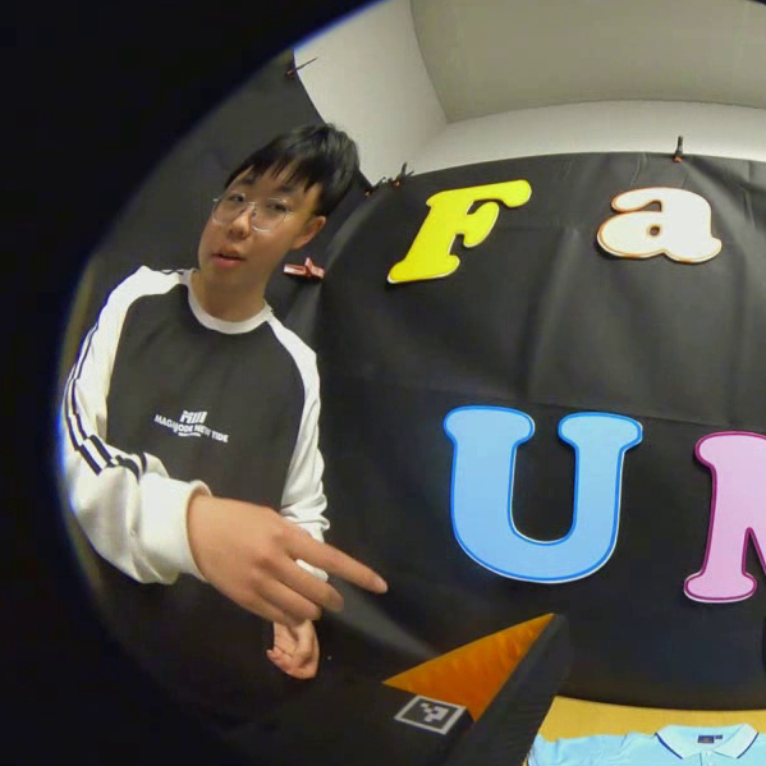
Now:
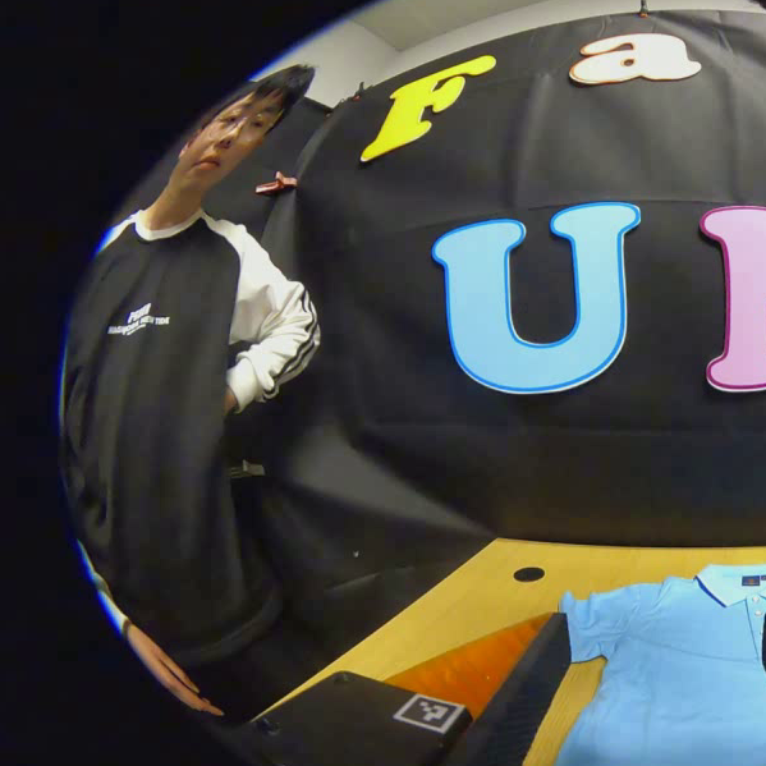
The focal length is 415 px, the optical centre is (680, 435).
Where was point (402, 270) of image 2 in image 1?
[413, 429]
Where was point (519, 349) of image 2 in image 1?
[517, 541]
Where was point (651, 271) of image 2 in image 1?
[645, 490]
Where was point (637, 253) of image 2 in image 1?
[634, 472]
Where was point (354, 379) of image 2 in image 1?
[356, 518]
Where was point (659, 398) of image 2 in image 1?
[638, 597]
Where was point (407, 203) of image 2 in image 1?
[426, 356]
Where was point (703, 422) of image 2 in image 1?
[677, 617]
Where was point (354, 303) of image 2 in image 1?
[364, 446]
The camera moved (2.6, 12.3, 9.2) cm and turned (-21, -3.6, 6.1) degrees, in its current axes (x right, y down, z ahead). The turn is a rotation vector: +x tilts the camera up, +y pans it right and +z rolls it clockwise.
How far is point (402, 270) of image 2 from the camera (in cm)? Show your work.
Match in image 1: (413, 429)
Lens distortion: too large to triangulate
Depth: about 51.4 cm
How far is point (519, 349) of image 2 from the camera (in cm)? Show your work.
Match in image 1: (517, 541)
Lens distortion: too large to triangulate
Depth: about 56.7 cm
